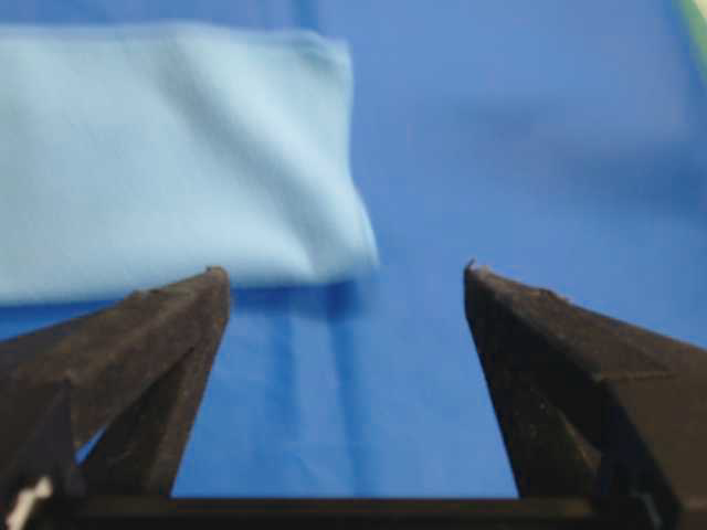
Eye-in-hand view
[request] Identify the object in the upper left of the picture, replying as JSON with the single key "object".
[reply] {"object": "light blue folded cloth"}
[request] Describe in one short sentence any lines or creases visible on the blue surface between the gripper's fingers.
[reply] Darker blue crease lines run up and down the surface.
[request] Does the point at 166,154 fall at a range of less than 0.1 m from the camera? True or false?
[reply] False.
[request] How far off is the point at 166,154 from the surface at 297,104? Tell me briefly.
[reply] Roughly 0.076 m in a straight line.
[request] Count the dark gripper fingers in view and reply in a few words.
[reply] Two gripper fingers
